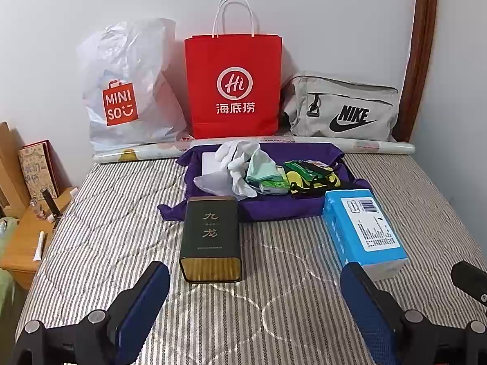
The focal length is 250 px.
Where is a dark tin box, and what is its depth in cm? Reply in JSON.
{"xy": [212, 238], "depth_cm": 32.4}
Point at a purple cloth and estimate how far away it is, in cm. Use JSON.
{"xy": [280, 206], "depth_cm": 42.5}
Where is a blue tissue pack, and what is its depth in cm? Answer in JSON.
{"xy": [364, 230], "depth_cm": 34.7}
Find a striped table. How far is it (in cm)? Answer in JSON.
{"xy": [259, 322], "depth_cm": 30.1}
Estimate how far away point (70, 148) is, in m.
0.690
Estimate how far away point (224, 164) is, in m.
0.476
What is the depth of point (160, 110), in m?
0.530
